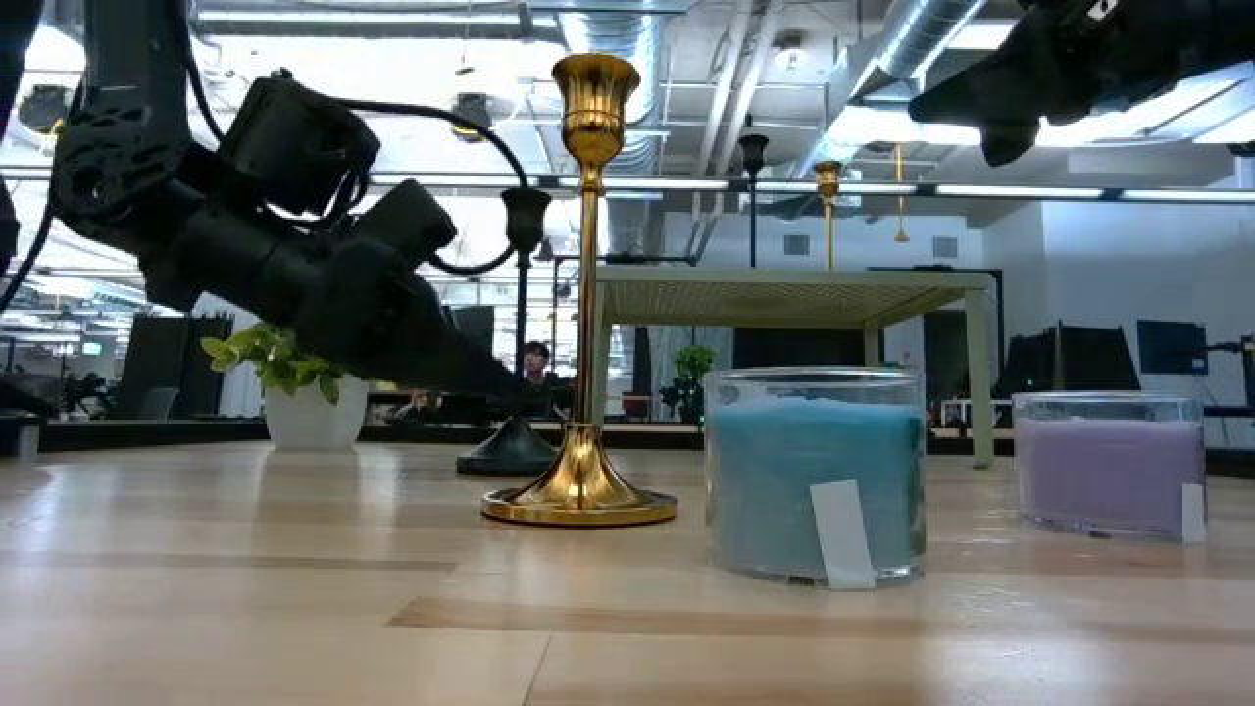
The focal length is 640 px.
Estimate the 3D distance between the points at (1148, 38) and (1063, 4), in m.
0.111
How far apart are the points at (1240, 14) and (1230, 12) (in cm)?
0.5
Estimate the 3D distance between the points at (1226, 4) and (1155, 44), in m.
0.103
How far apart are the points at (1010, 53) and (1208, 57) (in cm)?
10.7
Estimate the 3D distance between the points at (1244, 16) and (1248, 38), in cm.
1.3
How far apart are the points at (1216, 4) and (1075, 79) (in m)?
0.083
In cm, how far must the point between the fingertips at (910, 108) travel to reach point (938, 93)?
1.7
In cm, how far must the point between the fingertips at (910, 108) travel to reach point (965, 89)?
3.1
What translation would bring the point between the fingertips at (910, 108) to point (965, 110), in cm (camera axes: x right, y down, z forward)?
2.6, 0.7, -1.6
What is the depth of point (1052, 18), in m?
0.402
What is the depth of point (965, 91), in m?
0.385
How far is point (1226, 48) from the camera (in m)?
0.359
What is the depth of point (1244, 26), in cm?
35.2
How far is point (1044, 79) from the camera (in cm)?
36.4
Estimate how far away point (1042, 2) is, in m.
0.401
